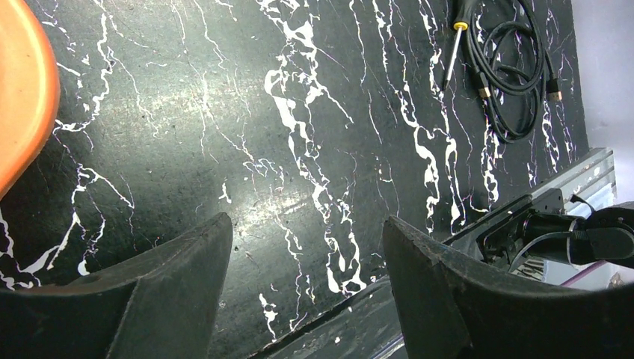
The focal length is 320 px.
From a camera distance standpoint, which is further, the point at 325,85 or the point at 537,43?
the point at 537,43

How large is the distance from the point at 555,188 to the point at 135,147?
56.4cm

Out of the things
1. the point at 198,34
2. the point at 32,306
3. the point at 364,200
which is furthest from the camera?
the point at 364,200

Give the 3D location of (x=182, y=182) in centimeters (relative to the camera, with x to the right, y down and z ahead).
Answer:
(-9.3, 0.0, 23.1)

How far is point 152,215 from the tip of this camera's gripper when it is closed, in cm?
13.0

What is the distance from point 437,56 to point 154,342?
0.375m

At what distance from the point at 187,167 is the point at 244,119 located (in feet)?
0.186

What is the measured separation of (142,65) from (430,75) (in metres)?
0.280

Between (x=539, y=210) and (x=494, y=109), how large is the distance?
0.163m

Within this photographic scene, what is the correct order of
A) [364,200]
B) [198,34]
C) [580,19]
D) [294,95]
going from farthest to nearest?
1. [580,19]
2. [364,200]
3. [294,95]
4. [198,34]

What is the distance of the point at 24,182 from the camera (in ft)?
0.618

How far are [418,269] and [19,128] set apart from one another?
0.138 metres

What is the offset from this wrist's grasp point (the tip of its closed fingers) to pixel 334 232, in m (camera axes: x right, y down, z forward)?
(0.024, 0.027, 0.146)

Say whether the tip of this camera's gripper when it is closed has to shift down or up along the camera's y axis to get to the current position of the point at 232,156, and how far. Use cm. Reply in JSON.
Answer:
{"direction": "up", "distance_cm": 3.8}

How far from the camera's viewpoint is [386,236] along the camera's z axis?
14.6 cm

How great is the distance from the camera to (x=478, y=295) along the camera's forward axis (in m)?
0.066

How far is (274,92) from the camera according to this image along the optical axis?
263mm

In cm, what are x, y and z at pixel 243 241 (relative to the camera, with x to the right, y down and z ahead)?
(-5.3, 4.6, 25.4)

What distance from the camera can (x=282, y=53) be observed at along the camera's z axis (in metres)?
0.266

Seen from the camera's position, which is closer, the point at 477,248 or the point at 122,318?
the point at 122,318

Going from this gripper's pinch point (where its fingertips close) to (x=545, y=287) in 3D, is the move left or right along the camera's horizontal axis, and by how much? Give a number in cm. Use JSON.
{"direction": "right", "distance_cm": 5.3}

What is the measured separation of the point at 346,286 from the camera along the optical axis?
30.4 centimetres

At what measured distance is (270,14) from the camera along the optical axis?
260mm

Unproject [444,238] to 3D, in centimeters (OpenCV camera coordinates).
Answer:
(15.3, 6.4, 36.9)

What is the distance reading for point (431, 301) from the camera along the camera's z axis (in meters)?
0.092

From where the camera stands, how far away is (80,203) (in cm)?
20.2

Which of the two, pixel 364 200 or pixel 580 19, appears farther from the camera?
pixel 580 19
